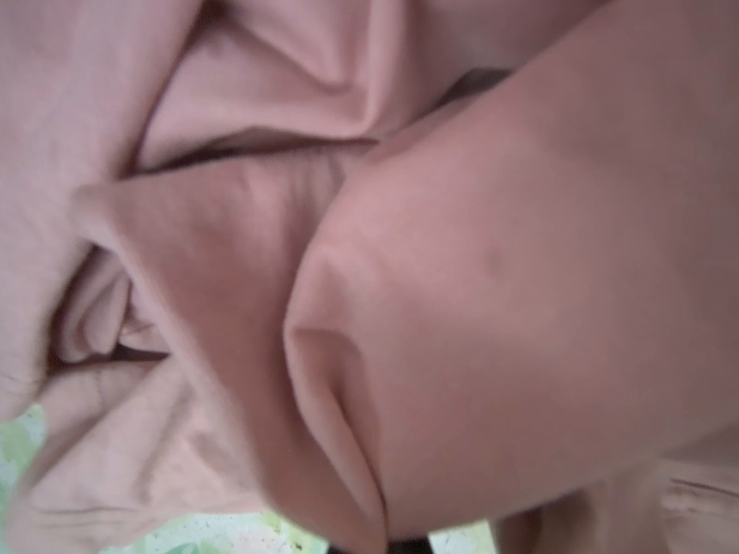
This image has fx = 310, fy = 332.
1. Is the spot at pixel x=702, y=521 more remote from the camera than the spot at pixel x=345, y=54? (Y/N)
Y.
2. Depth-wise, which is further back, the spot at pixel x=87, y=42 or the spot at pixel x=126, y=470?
The spot at pixel x=126, y=470.
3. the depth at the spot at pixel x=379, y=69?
0.069 m.
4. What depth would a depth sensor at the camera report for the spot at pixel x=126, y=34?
0.072 m.
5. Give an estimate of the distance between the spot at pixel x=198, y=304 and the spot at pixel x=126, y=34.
0.057 m.
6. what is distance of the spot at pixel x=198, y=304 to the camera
0.073 m.
